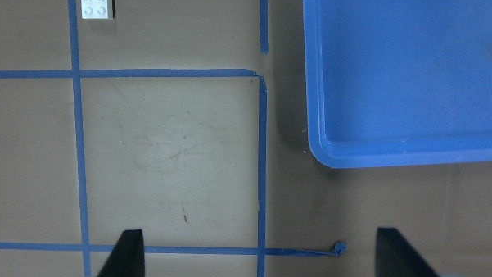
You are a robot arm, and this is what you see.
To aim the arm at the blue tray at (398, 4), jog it 7.3 in right and 5.3 in up.
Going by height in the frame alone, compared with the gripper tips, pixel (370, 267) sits lower.
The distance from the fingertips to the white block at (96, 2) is 15.6 in.
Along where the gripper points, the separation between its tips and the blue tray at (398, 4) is 12.4 in.
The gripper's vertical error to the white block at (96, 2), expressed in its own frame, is 5.4 in up.
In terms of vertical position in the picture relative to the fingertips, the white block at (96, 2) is further up.
